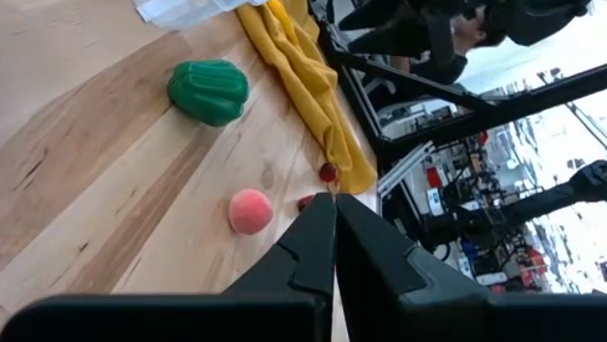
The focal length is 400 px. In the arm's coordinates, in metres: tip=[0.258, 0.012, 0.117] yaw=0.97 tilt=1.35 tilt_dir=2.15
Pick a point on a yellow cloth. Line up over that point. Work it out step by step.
Yellow cloth: at (282, 29)
Spot straight below the gripper: (26, 313)
Gap right in the image ≈ 0.128 m
Gap up in the image ≈ 0.398 m
Image right, in the arm's axes = (cos(yaw), sin(yaw)) = (cos(0.97), sin(0.97)) = (0.565, 0.825)
Image up, in the arm's axes = (-sin(yaw), cos(yaw)) = (-0.825, 0.565)
Move = gap right × image right + gap up × image up = 0.128 × (0.565, 0.825) + 0.398 × (-0.825, 0.565) = (-0.256, 0.330) m
New position = tip + move = (0.258, 0.012) + (-0.256, 0.330) = (0.002, 0.342) m
Distance to move = √((-0.256)² + 0.330²) = 0.418 m
Lined up before moving (within 0.02 m)? 0.418 ≥ 0.02, so no
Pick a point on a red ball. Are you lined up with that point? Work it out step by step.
Red ball: at (249, 207)
Spot straight below the gripper: (26, 313)
Gap right in the image ≈ 0.110 m
Gap up in the image ≈ 0.114 m
Image right, in the arm's axes = (cos(yaw), sin(yaw)) = (cos(0.97), sin(0.97)) = (0.565, 0.825)
Image up, in the arm's axes = (-sin(yaw), cos(yaw)) = (-0.825, 0.565)
Move = gap right × image right + gap up × image up = 0.110 × (0.565, 0.825) + 0.114 × (-0.825, 0.565) = (-0.032, 0.155) m
New position = tip + move = (0.258, 0.012) + (-0.032, 0.155) = (0.226, 0.167) m
Distance to move = √((-0.032)² + 0.155²) = 0.158 m
Lined up (within 0.02 m)? 0.158 ≥ 0.02, so no
